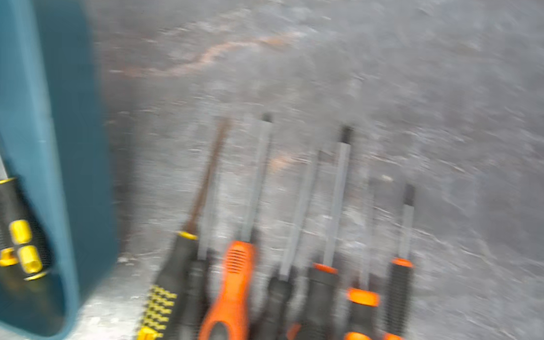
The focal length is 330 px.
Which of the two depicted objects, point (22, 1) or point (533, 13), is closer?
point (22, 1)

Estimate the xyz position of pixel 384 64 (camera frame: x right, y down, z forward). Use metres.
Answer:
(0.084, -0.078, 0.291)

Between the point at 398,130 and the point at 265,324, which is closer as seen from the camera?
the point at 265,324

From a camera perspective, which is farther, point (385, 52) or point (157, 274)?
point (385, 52)

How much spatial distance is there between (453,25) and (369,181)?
0.13 meters

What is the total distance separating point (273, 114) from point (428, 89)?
115 millimetres

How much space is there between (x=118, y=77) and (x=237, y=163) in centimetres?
14.6

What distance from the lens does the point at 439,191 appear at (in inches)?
10.60

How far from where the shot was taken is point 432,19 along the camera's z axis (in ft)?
0.97

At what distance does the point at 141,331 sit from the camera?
23.1 centimetres

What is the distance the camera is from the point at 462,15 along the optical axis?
296 millimetres

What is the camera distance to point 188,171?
28.1 cm

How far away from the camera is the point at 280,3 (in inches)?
12.19

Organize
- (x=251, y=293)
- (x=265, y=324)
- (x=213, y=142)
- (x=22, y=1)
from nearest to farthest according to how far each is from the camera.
(x=22, y=1)
(x=265, y=324)
(x=251, y=293)
(x=213, y=142)

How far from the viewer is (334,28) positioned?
0.30m

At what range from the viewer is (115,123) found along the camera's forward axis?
0.964 ft

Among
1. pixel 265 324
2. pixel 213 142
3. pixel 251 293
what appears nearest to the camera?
pixel 265 324

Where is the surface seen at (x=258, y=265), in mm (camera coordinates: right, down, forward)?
(-12, 70, 263)

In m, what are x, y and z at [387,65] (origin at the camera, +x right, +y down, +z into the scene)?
(0.086, -0.076, 0.291)

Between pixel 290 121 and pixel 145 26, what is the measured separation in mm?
171

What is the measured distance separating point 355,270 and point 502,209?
0.10 metres

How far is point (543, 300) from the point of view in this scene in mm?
253

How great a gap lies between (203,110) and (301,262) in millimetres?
144
